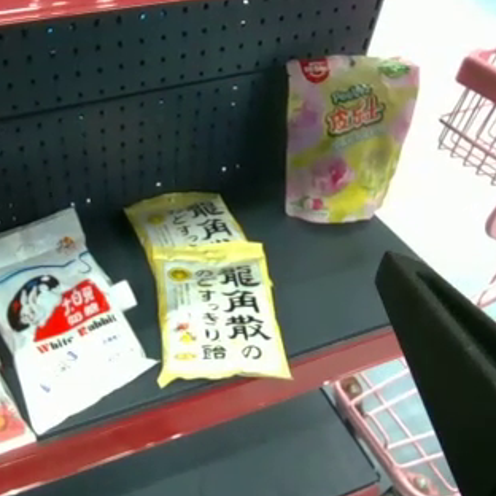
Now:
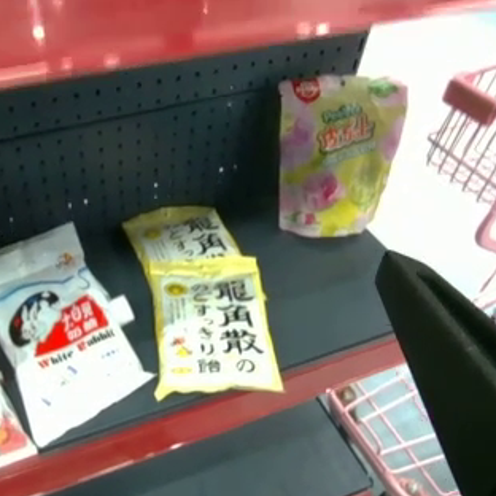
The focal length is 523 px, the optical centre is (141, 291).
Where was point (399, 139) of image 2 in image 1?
[410, 121]
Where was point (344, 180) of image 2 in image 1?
[353, 164]
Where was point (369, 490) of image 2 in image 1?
[376, 485]
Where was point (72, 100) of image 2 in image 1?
[73, 78]
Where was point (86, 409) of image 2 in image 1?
[86, 396]
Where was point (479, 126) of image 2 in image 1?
[494, 106]
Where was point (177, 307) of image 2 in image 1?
[181, 292]
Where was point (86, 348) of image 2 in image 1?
[87, 334]
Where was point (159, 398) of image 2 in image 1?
[162, 384]
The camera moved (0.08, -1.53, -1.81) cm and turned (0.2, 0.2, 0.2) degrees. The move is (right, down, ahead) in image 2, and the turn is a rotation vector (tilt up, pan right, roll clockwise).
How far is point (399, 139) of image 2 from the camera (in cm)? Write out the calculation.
In image 1: (410, 121)
Lens distortion: small
With the camera's turn undone = (410, 121) rotated by (-0.2, -0.2, -0.2) degrees = (407, 122)
Parallax in y = 122 − 139 = -17 px
Pixels from centre = 122 − 291 = -169 px
Depth = (focal length × move down − pixels from centre × move ahead) / parallax = (523 × (-1.53) − (-169) × (-1.81)) / (-17) = (-800.19 − 305.89) / (-17) = -1106.08 / (-17) = 65.1 cm
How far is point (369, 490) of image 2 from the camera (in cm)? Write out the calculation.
In image 1: (376, 485)
Lens distortion: small
With the camera's turn undone = (376, 485) rotated by (-0.2, -0.2, -0.2) degrees = (375, 486)
Parallax in x = 375 − 369 = 6 px, too small to triangulate
Depth by eye ≈ 86.8 cm
